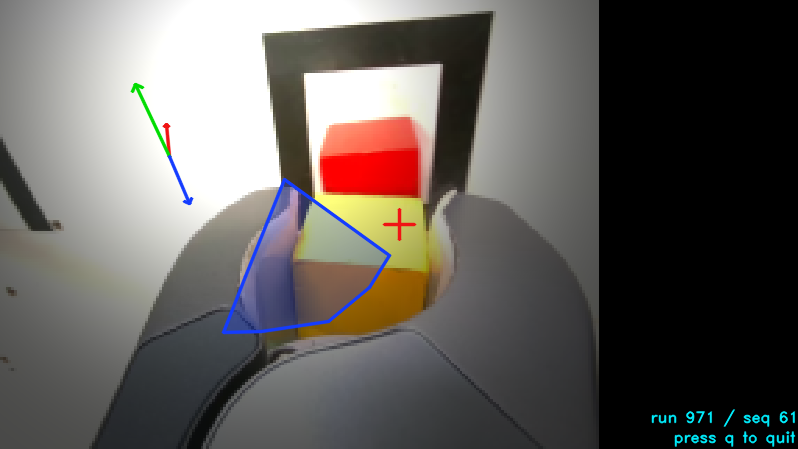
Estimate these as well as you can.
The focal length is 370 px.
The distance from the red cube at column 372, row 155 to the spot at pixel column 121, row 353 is 29.7cm.
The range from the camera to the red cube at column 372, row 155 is 14.5cm.
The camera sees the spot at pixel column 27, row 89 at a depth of 19.9cm.
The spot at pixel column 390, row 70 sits 16.4cm from the camera.
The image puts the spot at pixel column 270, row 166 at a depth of 20.1cm.
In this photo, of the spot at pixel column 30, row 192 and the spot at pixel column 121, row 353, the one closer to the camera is the spot at pixel column 30, row 192.
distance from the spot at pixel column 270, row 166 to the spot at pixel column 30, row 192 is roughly 16.7cm
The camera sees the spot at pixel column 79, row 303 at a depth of 29.7cm.
